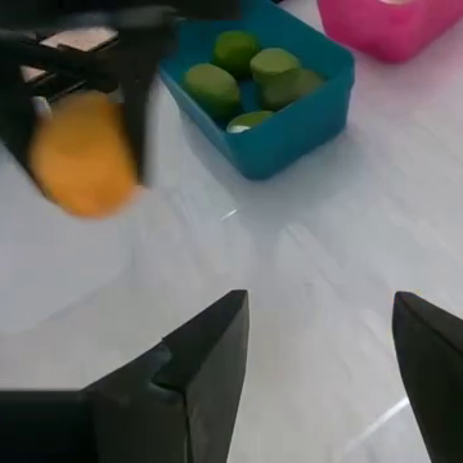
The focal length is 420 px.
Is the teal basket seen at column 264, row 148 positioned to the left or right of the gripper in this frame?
left
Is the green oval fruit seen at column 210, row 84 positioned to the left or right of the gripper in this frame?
left
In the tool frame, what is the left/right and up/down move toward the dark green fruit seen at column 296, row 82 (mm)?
2 left, then 51 up
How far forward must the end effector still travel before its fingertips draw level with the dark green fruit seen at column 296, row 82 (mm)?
277
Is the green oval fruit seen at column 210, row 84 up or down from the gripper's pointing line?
up
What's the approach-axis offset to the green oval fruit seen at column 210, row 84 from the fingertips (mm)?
307
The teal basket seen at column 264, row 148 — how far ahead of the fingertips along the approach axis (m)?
0.235
